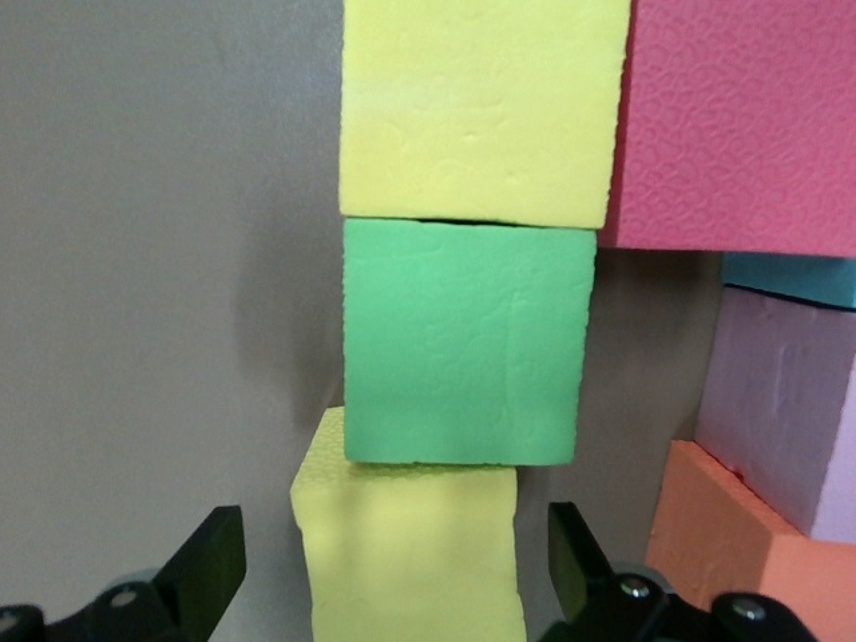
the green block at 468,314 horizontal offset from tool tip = 1.9 cm right
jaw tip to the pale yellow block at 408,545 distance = 3.2 cm
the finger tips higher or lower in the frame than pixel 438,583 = higher
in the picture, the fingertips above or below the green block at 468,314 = below
